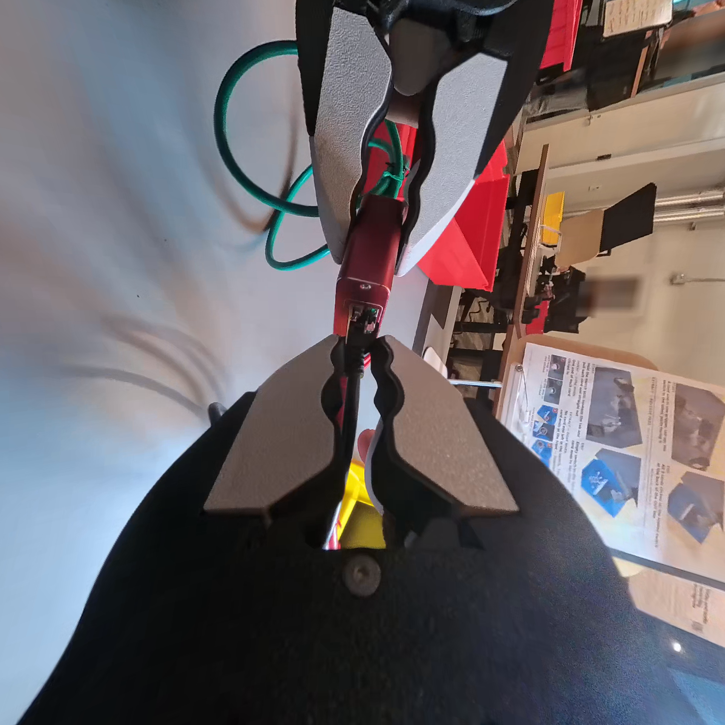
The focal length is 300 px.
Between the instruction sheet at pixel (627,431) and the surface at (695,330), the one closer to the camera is the instruction sheet at pixel (627,431).
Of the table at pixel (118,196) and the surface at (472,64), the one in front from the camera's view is the surface at (472,64).
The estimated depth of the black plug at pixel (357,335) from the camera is 13cm.
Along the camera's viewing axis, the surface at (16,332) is 14cm out.
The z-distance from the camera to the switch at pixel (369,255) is 13cm.
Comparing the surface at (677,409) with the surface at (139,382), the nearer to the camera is the surface at (139,382).
